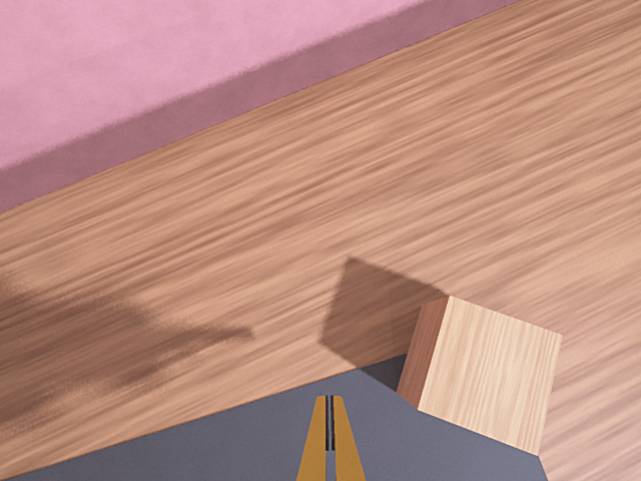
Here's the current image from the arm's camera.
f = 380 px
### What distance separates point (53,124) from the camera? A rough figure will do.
43 cm

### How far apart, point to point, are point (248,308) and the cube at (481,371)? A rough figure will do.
13 cm

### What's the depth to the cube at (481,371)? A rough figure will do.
17 cm

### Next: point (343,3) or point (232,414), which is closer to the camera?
point (232,414)

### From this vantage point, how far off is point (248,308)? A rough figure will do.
23 cm

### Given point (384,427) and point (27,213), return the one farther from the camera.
point (27,213)

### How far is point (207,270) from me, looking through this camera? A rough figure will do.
24 cm

